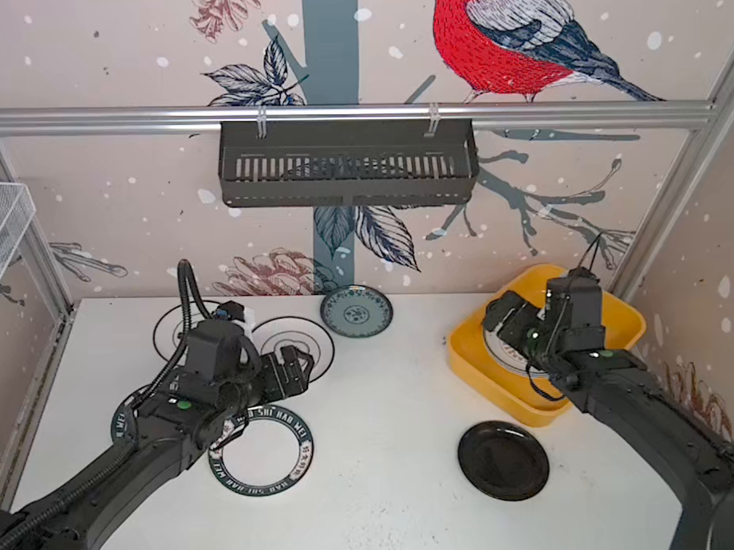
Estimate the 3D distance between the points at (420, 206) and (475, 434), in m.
0.446
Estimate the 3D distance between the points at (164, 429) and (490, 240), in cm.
82.6
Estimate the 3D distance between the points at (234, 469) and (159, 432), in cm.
39.1
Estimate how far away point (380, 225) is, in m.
1.149
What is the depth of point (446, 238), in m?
1.165
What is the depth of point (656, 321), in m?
1.125
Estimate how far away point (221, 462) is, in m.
0.976
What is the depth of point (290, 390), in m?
0.779
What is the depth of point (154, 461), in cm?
55.8
